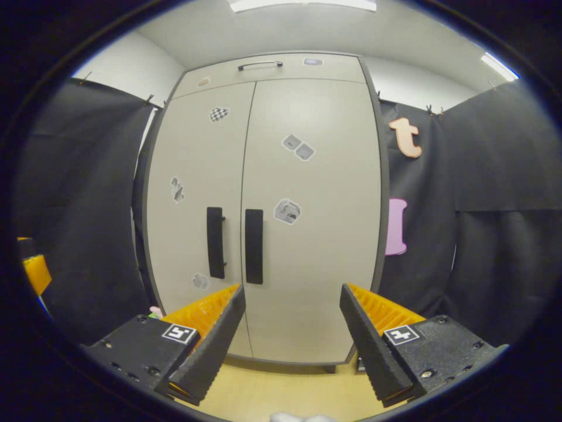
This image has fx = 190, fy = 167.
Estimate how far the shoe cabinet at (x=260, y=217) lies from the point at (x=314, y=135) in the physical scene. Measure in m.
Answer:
0.194 meters.
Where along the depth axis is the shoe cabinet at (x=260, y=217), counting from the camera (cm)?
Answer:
29.8 centimeters.
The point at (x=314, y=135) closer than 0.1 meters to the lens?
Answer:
Nope.
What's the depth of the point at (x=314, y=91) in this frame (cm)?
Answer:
31.8 centimeters.
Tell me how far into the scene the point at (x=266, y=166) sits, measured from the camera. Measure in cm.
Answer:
32.9 centimeters.
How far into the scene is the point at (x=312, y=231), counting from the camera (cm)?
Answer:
31.9 centimeters.
